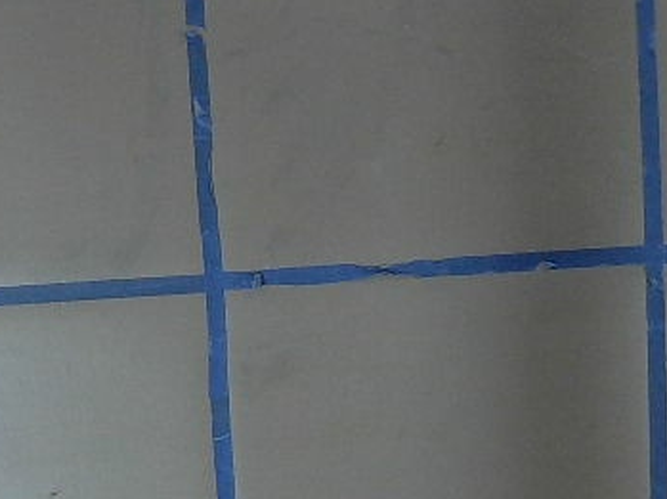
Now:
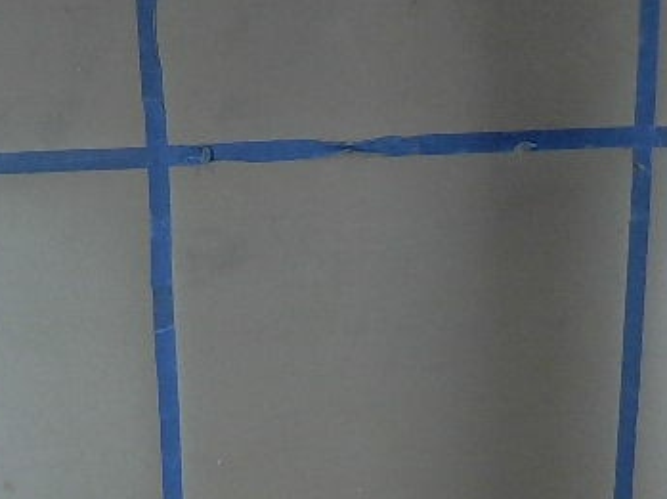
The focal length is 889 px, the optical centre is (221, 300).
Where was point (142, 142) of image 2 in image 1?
[200, 270]
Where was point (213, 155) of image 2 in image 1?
[263, 280]
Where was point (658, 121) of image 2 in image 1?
[666, 240]
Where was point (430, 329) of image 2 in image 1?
[467, 434]
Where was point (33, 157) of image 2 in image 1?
[105, 285]
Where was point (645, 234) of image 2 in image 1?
[662, 342]
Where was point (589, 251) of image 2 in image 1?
[611, 359]
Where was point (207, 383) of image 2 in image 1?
[262, 486]
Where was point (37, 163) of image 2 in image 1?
[108, 290]
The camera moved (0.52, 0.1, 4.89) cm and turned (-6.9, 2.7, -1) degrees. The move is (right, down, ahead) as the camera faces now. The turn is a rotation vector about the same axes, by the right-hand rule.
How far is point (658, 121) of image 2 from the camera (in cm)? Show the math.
Same point in image 1: (666, 240)
Lens distortion: small
Without the rotation = (666, 240) rotated by (6.9, -2.7, 1) degrees = (623, 141)
Parallax in x = 623 - 658 = -35 px
Pixels from centre = 623 - 221 = 402 px
Depth = (focal length * move right - pixels from centre * move ahead) / parallax = (889 * 0.52 - 402 * 4.89) / (-35) = (462.28 - 1965.78) / (-35) = -1503.5 / (-35) = 43.0 cm
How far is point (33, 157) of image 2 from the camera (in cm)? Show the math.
Same point in image 1: (105, 285)
Lens distortion: small
Without the rotation = (105, 285) rotated by (6.9, -2.7, 1) degrees = (62, 174)
Parallax in x = 62 - 33 = 29 px
Pixels from centre = 62 - 221 = -159 px
Depth = (focal length * move right - pixels from centre * move ahead) / parallax = (889 * 0.52 - (-159) * 4.89) / 29 = (462.28 - (-777.51)) / 29 = 1239.79 / 29 = 42.8 cm
